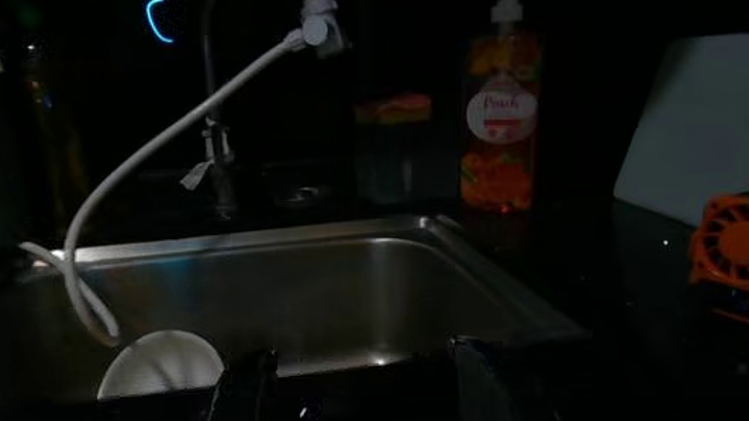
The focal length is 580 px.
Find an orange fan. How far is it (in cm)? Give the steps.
Location: (734, 235)
Endpoints: (731, 196), (731, 317)
Size in the image = 317 - 196 = 121 px
True size ~ 8.2 cm
Distance = focal length * true size / size in the image = 580 * 8.2 / 121 = 39.3 cm
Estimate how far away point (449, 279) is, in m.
0.625
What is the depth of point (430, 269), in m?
0.663
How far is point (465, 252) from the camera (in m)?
0.613
